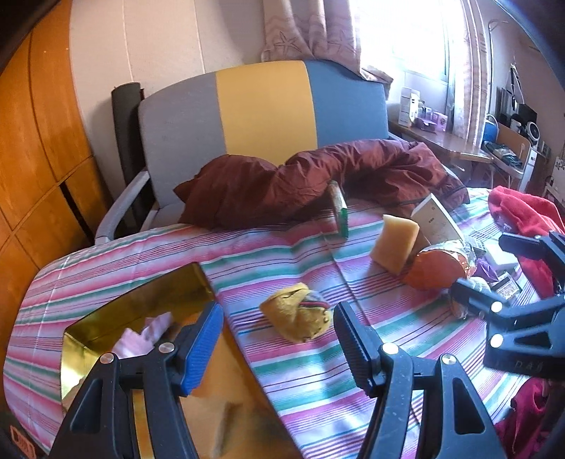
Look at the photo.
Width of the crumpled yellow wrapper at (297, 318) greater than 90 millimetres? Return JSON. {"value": false}
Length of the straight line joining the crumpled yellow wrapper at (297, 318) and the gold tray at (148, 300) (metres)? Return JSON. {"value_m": 0.209}
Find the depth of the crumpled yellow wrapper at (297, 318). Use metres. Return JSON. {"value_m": 0.215}
